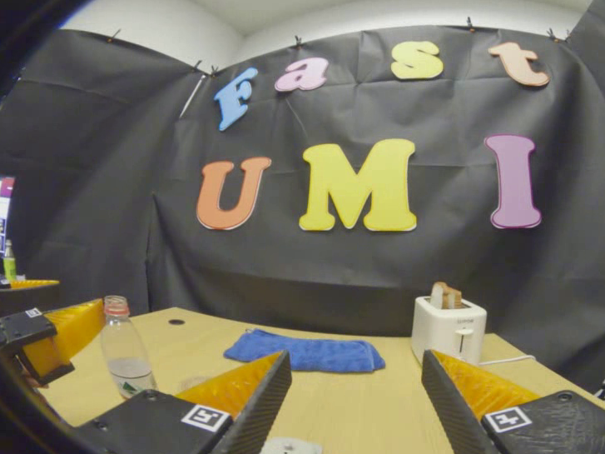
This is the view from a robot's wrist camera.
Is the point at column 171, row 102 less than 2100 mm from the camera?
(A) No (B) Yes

(B) Yes

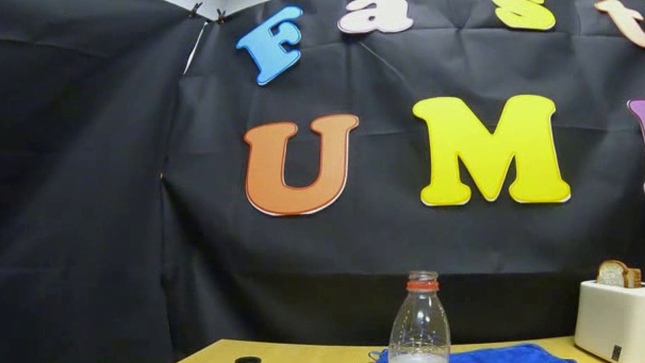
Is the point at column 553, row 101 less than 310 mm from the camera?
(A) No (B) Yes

(A) No

